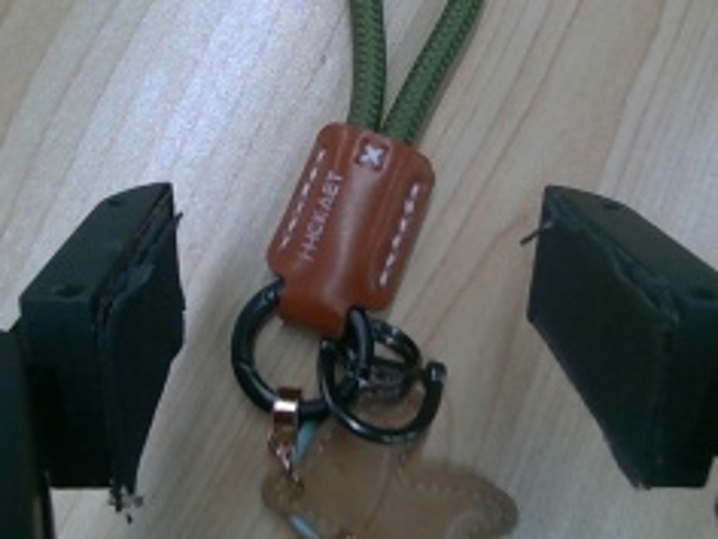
Find the distance between the brown stitched leather sleeve seen at 351,226 and the small tan leather charm seen at 387,510. In cm, please.
Answer: 5.6 cm.
Please report the distance between the lens and the brown stitched leather sleeve seen at 351,226. In cm, please.
Answer: 12.8 cm.
depth check: the spot at pixel 68,403 beyond the small tan leather charm seen at 387,510? True or false?
Answer: False.
